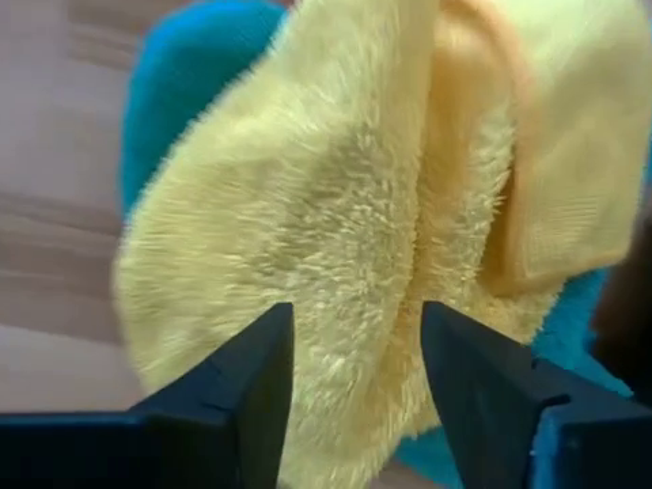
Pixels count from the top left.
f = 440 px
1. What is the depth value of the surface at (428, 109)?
about 0.122 m
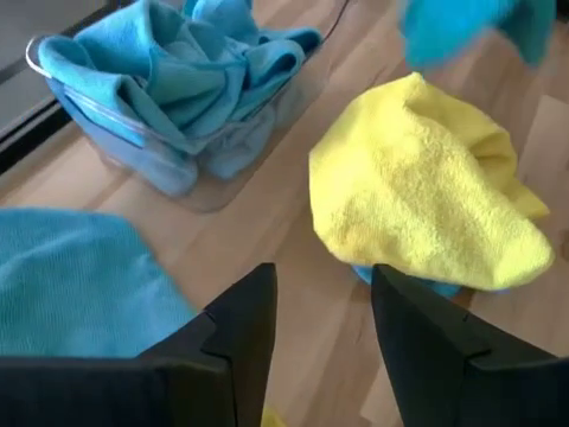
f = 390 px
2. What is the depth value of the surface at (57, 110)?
about 0.386 m
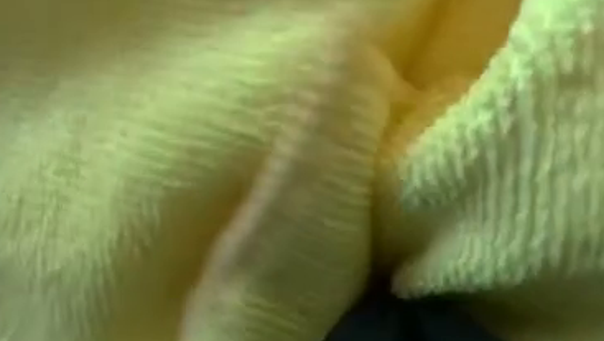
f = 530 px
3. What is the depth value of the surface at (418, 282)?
about 0.086 m
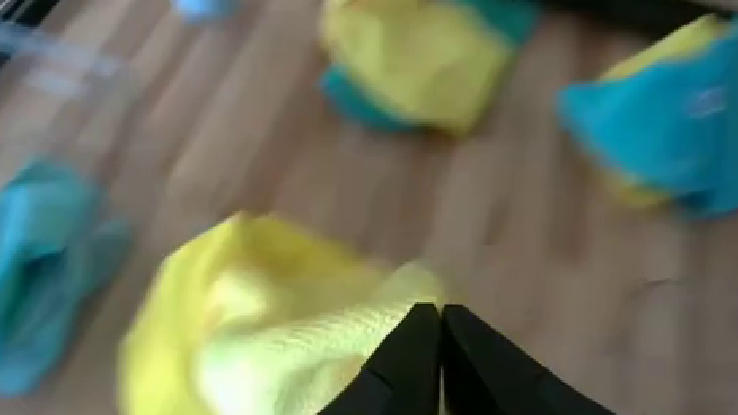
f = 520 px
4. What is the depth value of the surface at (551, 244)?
about 0.434 m
